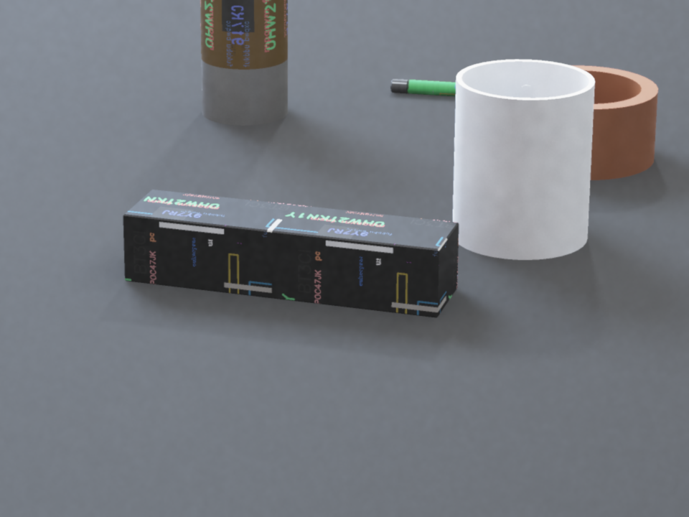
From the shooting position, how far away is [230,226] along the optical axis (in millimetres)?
1323

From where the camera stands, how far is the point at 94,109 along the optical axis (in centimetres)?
165.8

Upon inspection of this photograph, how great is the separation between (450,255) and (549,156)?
9.7 cm

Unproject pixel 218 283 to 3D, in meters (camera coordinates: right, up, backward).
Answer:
(-0.071, -0.014, -1.338)

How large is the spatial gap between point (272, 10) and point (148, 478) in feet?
1.83

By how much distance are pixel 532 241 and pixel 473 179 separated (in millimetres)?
50

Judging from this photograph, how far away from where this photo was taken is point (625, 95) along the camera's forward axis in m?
1.58

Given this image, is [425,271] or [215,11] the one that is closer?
[425,271]

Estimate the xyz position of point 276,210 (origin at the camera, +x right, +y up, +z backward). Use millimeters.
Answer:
(-39, 28, -1348)

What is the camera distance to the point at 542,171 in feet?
4.50

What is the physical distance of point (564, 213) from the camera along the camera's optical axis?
1388 millimetres

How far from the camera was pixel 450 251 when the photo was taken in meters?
1.32

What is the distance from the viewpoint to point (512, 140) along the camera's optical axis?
136.5 centimetres

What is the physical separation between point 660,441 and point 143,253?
0.34 metres

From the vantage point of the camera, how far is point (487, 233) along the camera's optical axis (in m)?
1.39

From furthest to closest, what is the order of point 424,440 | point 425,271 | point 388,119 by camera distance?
point 388,119
point 425,271
point 424,440

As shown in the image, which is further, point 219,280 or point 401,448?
point 219,280

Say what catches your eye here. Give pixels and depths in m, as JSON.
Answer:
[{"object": "box", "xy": [292, 252], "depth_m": 1.317}]
